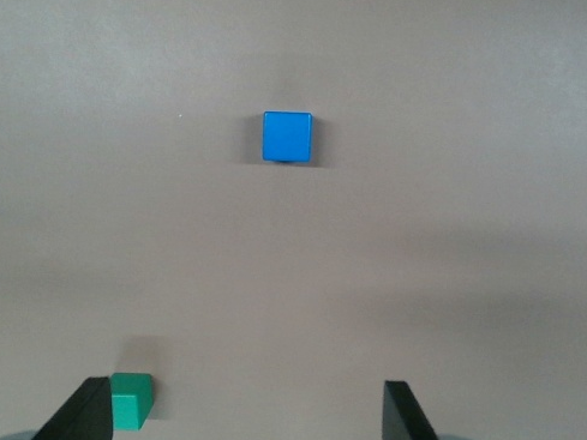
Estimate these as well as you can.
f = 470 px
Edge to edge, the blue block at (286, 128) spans 2 in.
